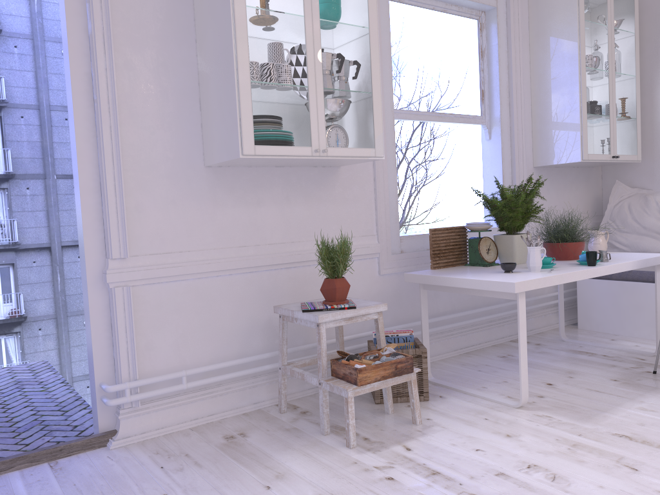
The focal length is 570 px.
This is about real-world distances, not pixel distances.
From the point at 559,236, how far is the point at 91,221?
8.55 ft

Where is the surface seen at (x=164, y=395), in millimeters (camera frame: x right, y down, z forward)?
(-780, 698, 2697)

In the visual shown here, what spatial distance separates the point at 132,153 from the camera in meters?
2.59

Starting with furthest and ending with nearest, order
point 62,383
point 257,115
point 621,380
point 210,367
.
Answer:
1. point 62,383
2. point 621,380
3. point 210,367
4. point 257,115

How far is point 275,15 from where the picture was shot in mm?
2546

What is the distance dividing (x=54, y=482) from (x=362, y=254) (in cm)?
190

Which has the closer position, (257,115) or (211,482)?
(211,482)

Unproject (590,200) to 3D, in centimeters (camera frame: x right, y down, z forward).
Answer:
(216, -39, 474)

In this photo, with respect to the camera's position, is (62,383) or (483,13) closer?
(62,383)

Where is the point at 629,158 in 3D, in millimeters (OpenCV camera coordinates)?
(2264, -670, 4323)

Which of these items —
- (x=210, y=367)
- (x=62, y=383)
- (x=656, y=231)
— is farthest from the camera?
(x=656, y=231)

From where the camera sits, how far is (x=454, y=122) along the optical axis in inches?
157

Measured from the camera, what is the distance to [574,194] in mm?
4608

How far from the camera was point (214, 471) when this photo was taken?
2.22 meters

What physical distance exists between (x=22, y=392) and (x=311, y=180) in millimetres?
2159

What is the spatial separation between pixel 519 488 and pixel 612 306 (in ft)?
8.36

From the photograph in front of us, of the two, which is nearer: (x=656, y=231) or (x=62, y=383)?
(x=62, y=383)

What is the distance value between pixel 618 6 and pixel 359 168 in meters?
2.50

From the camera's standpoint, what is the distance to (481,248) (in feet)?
10.8

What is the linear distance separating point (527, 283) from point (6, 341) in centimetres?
473

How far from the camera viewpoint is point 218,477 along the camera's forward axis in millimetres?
2164

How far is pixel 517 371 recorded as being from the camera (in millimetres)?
3313

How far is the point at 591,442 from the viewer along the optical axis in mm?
2300
